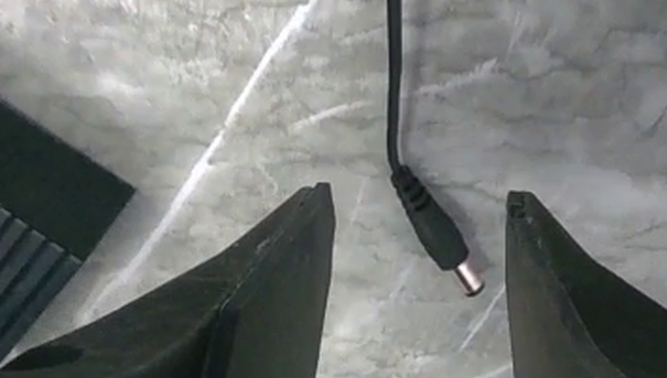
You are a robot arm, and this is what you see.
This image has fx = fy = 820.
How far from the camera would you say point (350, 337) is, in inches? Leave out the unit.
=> 8.2
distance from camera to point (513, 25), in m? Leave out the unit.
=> 0.163
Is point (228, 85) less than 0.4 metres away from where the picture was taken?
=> yes
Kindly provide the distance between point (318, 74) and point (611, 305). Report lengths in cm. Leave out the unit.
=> 9.8
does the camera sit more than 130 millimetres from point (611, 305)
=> no
